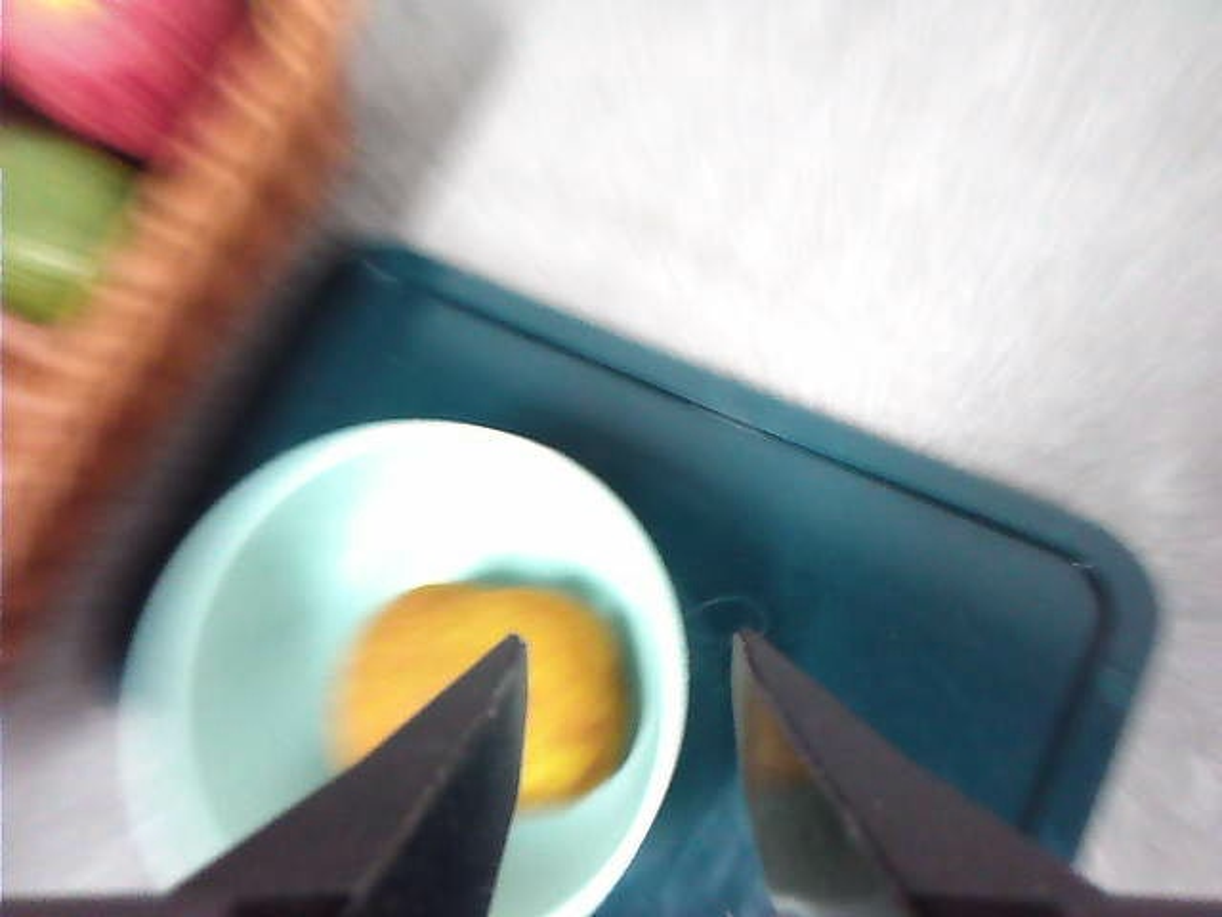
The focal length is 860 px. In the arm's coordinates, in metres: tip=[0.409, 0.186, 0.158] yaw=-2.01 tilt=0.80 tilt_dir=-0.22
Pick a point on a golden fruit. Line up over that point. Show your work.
Golden fruit: pixel (554, 669)
Spot straight below the gripper: (689, 713)
Offset right in the image ~ -0.032 m
Offset up in the image ~ 0.012 m
Image right, in the arm's axes = (cos(yaw), sin(yaw)) = (cos(-2.01), sin(-2.01)) = (-0.425, -0.905)
Image up, in the arm's axes = (-sin(yaw), cos(yaw)) = (0.905, -0.425)
Move = offset right * image right + offset up * image up = -0.032 * (-0.425, -0.905) + 0.012 * (0.905, -0.425) = (0.024, 0.024) m
Target = tip + move = (0.409, 0.186) + (0.024, 0.024) = (0.433, 0.210) m
Distance to move = sqrt(0.024**2 + 0.024**2) = 0.034 m
Lined up before the move (within 0.02 m)? 0.034 >= 0.02, so no
